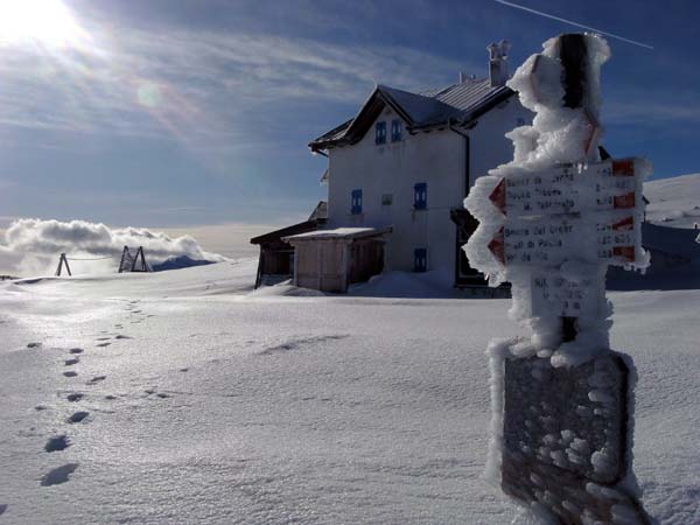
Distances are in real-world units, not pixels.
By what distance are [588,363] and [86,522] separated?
2.38 meters

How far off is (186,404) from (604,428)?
10.5 ft

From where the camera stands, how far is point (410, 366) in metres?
5.18

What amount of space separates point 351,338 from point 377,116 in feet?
60.2

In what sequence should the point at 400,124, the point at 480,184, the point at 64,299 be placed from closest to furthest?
1. the point at 480,184
2. the point at 64,299
3. the point at 400,124

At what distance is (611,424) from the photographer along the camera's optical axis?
2322 mm

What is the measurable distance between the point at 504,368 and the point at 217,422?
7.23ft

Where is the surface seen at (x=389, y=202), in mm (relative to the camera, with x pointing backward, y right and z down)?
(-23094, 1610, -2475)

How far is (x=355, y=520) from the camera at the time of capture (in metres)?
2.57

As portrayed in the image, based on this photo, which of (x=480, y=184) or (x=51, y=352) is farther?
(x=51, y=352)

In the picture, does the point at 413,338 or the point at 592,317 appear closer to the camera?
the point at 592,317

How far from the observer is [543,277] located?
2633 mm

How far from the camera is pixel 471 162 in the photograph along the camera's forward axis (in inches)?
837

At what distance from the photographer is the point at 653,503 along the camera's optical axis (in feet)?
8.61

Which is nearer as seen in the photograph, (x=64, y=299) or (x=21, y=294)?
(x=64, y=299)

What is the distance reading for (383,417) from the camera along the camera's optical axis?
4070 mm

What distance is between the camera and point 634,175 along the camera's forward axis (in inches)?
93.9

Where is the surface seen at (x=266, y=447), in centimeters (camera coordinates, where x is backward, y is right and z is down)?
(-348, -52, 115)

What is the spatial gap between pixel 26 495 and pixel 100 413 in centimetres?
132

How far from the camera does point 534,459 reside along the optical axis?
8.68 ft

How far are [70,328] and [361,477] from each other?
278 inches

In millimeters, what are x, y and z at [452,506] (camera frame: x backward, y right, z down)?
(-2711, 494, 1182)

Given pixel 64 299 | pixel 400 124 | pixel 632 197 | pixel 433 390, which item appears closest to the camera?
pixel 632 197
